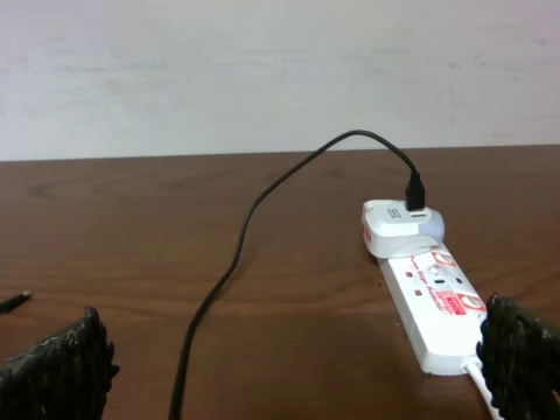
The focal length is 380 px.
**Question:** Given the spot at pixel <340, 155> and the socket @ <436, 309>, return the one closer to the camera. Reply in plain English.
**Answer:** Looking at the spot at pixel <340, 155> and the socket @ <436, 309>, the camera sits closer to the socket @ <436, 309>.

**Question:** Given the spot at pixel <225, 378> and the spot at pixel <103, 207>, return the one closer to the camera. Reply in plain English.
**Answer:** Looking at the spot at pixel <225, 378> and the spot at pixel <103, 207>, the camera sits closer to the spot at pixel <225, 378>.

**Question:** Given the spot at pixel <404, 226> and the spot at pixel <104, 62>, return the one closer to the camera. Reply in plain English.
**Answer:** Looking at the spot at pixel <404, 226> and the spot at pixel <104, 62>, the camera sits closer to the spot at pixel <404, 226>.

**Question:** Estimate the camera's range to the spot at pixel <298, 176>. Reply in plain English.
**Answer:** From where the picture was taken, the spot at pixel <298, 176> is about 21.4 in away.

**Question:** distance camera the spot at pixel <421, 146>
Reply in plain English.
**Answer:** Judging by eye, the spot at pixel <421, 146> is 24.5 in from the camera.

**Question:** Say how far the socket @ <436, 309> is from the spot at pixel <298, 176>. Reply in plain English.
**Answer:** The socket @ <436, 309> and the spot at pixel <298, 176> sit about 11.8 in from each other.

